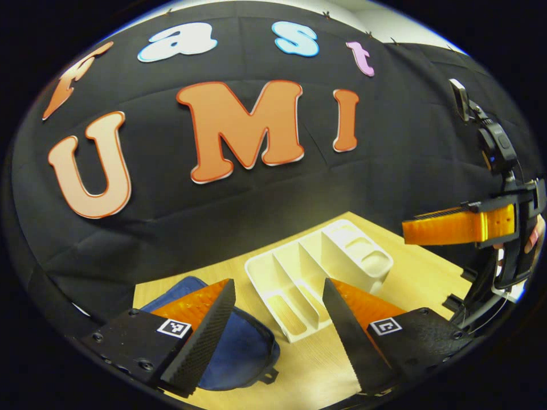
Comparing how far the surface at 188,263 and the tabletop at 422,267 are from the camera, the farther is the surface at 188,263.
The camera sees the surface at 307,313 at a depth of thirty-six centimetres.
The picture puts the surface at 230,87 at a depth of thirty-nine centimetres.
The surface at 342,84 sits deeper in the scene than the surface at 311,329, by twelve centimetres.
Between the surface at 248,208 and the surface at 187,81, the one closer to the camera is the surface at 187,81.
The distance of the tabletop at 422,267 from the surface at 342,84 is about seventy-five centimetres.
